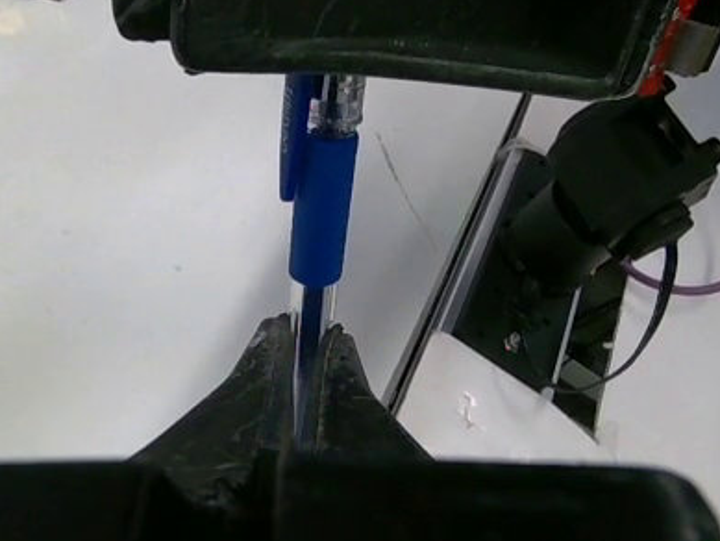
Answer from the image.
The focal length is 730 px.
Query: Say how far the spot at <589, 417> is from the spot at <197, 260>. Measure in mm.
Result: 270
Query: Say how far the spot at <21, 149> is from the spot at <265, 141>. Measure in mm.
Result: 151
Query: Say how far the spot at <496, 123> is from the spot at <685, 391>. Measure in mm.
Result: 250
